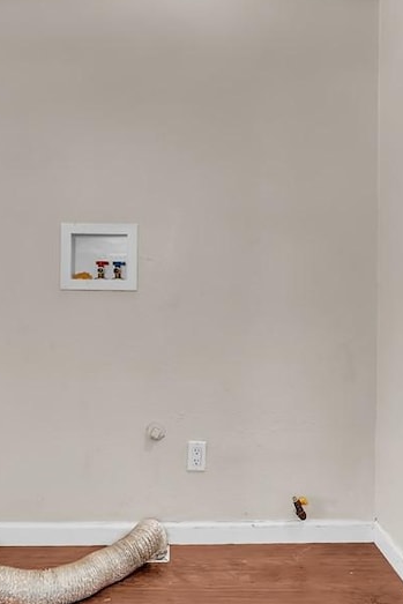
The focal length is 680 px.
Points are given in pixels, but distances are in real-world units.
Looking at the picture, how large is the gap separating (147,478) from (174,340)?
0.55 metres

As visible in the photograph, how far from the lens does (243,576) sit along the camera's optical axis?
7.99 ft

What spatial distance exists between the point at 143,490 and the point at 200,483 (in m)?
0.22

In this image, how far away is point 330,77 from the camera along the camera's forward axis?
2600 mm

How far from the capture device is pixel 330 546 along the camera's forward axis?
2.69m

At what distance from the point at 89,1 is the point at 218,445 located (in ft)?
5.80

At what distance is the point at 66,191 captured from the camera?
2.58 m

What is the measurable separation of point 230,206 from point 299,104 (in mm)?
473

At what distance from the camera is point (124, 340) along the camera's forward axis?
8.66 feet

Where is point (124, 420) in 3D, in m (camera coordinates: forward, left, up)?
(2.66, 0.30, -0.46)

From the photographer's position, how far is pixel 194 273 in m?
2.63

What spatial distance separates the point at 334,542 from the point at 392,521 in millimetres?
266

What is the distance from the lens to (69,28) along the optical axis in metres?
2.52

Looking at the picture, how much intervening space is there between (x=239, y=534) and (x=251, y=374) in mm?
613

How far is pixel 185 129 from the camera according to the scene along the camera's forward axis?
2.58 m

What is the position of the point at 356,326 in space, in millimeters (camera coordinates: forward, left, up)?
(2683, -602, -92)

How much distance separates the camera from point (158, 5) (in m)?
2.53

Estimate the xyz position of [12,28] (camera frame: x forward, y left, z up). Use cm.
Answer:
(251, 72, 104)
